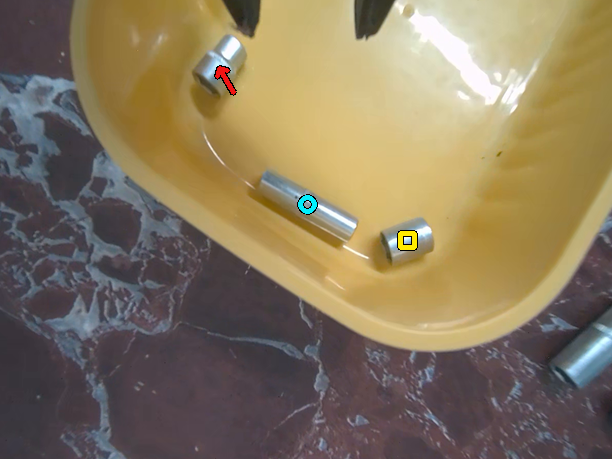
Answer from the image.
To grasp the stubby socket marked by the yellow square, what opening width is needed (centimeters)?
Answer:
2 cm
